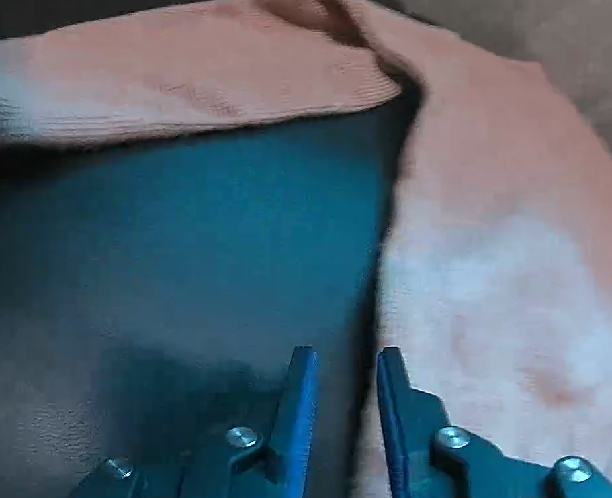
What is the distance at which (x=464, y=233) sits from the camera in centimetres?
20.7

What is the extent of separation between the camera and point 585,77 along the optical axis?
444 mm

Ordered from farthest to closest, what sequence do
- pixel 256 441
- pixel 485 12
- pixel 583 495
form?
pixel 485 12
pixel 256 441
pixel 583 495

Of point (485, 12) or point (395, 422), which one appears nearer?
point (395, 422)

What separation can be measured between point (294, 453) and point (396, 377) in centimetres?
3.4

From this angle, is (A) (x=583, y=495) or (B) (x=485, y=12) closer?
(A) (x=583, y=495)

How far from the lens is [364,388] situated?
0.17m

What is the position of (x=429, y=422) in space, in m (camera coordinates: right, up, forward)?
(0.025, -0.037, 0.078)

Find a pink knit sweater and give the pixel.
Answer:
(521, 251)

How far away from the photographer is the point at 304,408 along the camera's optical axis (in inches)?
3.31

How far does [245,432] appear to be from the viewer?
2.95 inches

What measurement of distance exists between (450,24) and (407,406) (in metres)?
0.51

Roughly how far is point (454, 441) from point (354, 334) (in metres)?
0.10

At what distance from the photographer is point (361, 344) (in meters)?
0.17

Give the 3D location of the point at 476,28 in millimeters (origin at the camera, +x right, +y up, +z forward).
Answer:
(215, 289, 442)

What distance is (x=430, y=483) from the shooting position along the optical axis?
62mm

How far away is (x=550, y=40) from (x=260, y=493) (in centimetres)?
58.3

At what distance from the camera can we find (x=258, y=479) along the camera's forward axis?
67 millimetres
